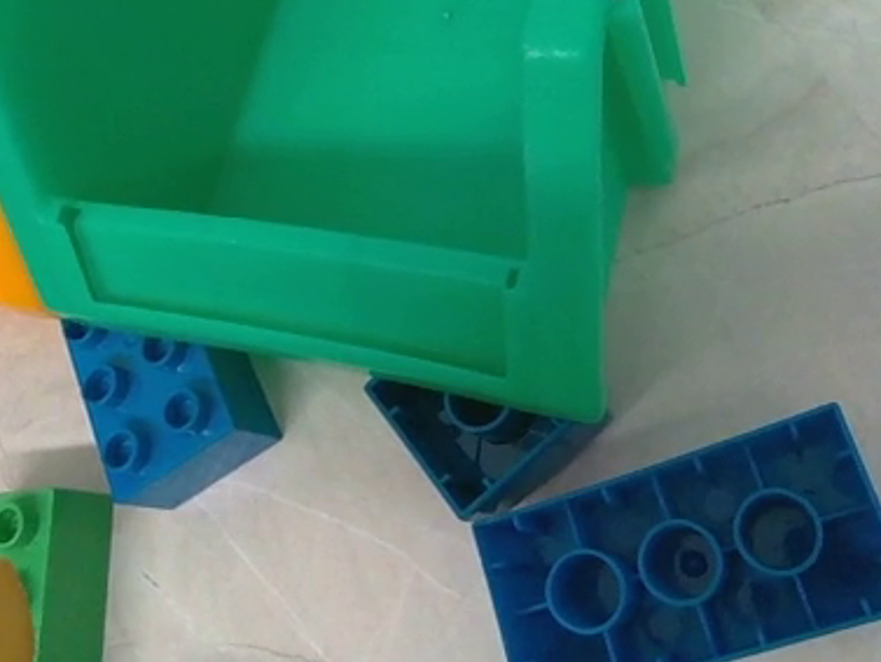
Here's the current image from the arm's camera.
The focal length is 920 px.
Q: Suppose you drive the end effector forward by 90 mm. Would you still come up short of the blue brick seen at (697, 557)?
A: no
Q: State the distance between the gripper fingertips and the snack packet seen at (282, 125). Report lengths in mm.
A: not in view
